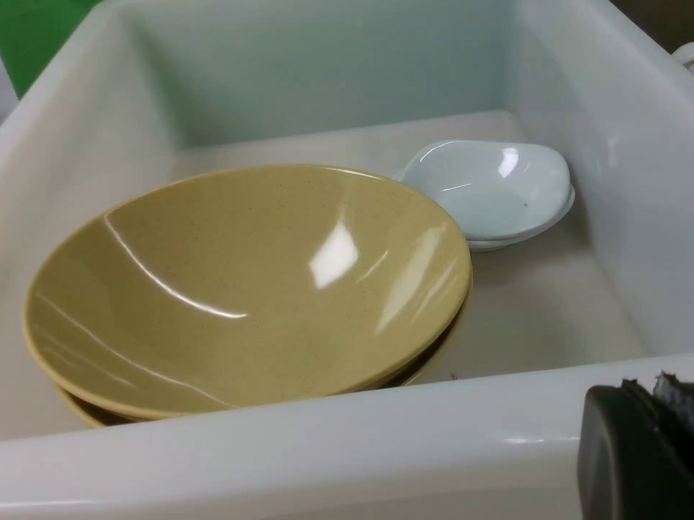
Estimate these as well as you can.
How much distance separates the camera from the point at [623, 121]?
The point at [623, 121] lies at roughly 0.399 meters from the camera.
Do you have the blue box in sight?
No.
